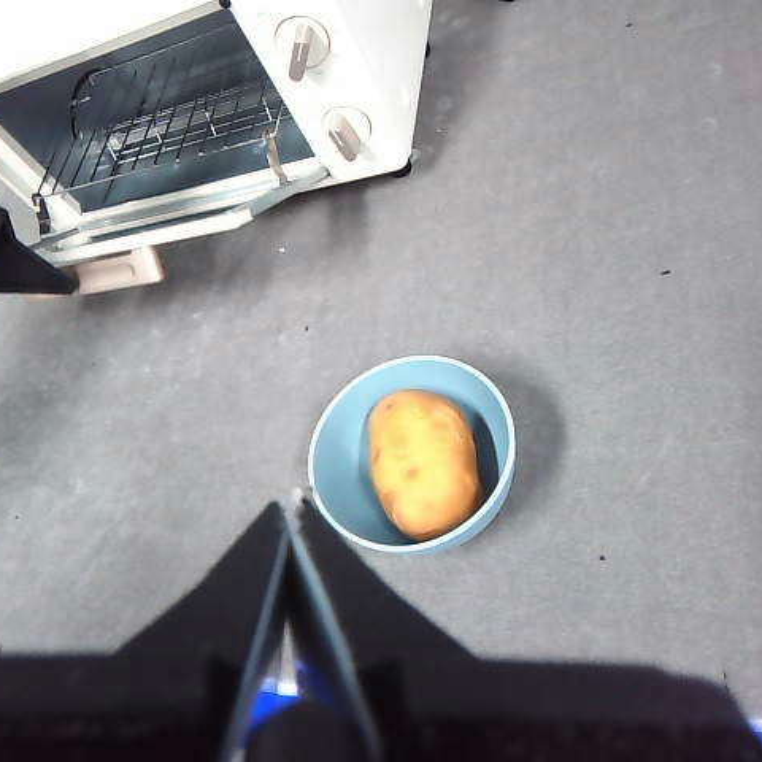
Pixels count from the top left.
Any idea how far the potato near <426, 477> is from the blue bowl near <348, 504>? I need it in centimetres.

Straight-line distance, the potato near <426, 477> to the blue bowl near <348, 504>: 6.2 centimetres.

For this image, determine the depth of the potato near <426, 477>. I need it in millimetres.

Along the camera's viewing axis, the potato near <426, 477> is 387 millimetres out.

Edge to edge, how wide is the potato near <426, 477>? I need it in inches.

For the potato near <426, 477>, the width is 2.3 inches.

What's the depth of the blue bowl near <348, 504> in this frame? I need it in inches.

In camera coordinates, the blue bowl near <348, 504> has a depth of 16.9 inches.

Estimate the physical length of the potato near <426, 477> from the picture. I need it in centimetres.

The object referred to as the potato near <426, 477> is roughly 8.3 centimetres long.

